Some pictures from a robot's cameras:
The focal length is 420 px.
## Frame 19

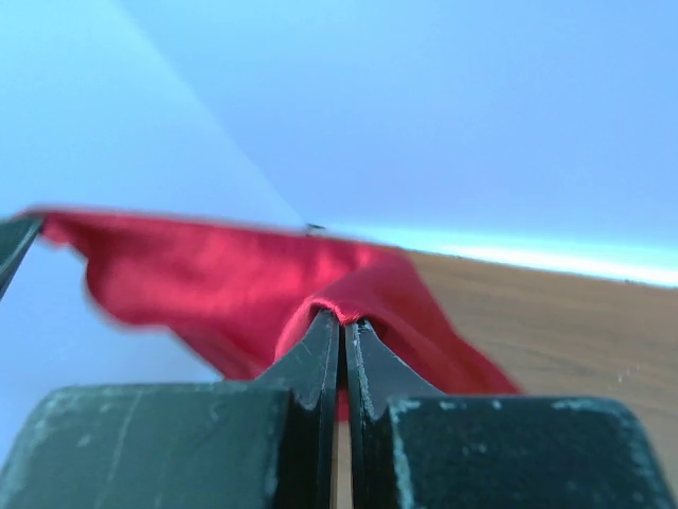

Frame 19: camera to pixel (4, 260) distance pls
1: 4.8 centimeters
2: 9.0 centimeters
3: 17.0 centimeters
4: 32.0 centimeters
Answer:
4: 32.0 centimeters
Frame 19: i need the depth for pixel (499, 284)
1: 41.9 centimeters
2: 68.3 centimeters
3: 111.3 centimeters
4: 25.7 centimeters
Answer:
2: 68.3 centimeters
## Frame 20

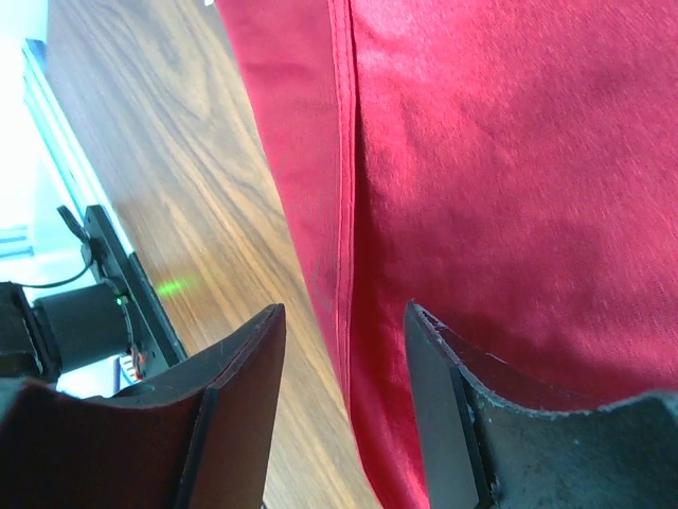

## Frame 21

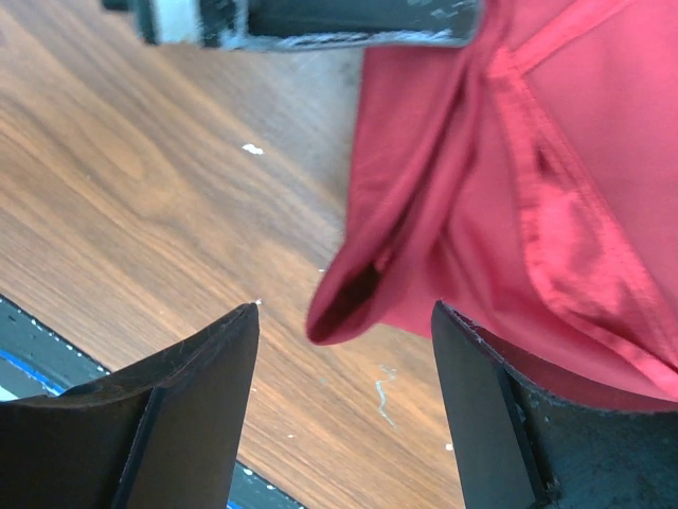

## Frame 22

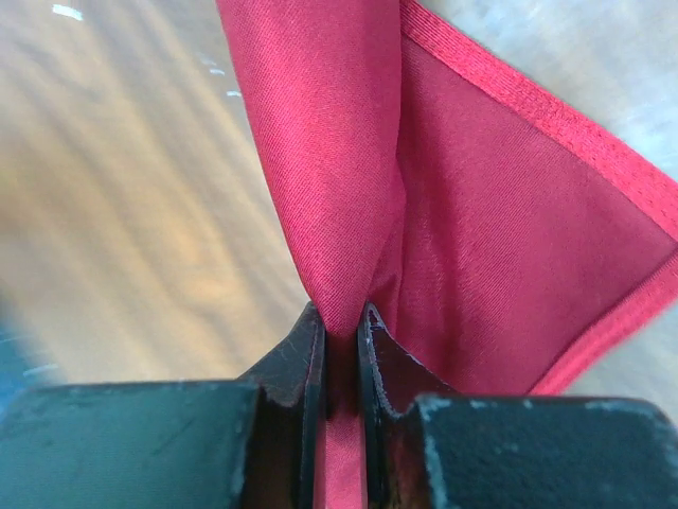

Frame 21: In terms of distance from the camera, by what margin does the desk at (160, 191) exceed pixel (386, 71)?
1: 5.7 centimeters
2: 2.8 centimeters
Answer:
1: 5.7 centimeters
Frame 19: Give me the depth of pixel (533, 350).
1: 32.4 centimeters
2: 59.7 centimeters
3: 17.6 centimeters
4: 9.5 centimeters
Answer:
2: 59.7 centimeters
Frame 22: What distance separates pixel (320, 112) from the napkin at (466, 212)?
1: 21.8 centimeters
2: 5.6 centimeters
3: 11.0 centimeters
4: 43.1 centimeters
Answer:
2: 5.6 centimeters
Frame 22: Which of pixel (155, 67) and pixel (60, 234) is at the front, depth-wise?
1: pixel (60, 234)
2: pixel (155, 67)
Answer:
2: pixel (155, 67)
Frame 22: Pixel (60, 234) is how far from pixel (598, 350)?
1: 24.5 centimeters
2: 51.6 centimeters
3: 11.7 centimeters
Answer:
1: 24.5 centimeters
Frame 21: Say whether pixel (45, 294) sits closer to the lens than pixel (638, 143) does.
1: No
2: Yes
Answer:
1: No
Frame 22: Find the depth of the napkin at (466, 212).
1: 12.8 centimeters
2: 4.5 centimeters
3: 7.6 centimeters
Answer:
1: 12.8 centimeters
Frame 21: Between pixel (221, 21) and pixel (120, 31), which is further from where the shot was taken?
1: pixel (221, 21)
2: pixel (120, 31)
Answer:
2: pixel (120, 31)
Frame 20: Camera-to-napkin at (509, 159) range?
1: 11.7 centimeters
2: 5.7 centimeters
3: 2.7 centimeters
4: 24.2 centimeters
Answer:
1: 11.7 centimeters
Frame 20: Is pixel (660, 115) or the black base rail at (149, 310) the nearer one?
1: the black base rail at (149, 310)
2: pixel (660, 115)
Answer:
2: pixel (660, 115)
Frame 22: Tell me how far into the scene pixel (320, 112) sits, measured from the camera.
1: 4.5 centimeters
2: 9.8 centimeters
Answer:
2: 9.8 centimeters
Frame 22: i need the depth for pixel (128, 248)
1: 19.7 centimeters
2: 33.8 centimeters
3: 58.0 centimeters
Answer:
1: 19.7 centimeters
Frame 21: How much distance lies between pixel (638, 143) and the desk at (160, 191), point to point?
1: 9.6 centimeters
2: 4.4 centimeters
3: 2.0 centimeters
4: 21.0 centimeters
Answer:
4: 21.0 centimeters
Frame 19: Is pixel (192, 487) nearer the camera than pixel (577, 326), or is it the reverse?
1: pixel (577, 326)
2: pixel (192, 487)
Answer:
2: pixel (192, 487)
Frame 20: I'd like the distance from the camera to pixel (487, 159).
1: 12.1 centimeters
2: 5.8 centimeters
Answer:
1: 12.1 centimeters
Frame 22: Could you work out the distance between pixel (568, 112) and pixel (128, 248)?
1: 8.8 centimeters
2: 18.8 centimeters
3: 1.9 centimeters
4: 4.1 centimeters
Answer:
2: 18.8 centimeters
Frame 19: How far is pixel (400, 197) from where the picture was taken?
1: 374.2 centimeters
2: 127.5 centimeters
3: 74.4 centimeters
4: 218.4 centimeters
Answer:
3: 74.4 centimeters
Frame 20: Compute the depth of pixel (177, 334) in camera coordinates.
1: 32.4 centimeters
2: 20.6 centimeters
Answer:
1: 32.4 centimeters
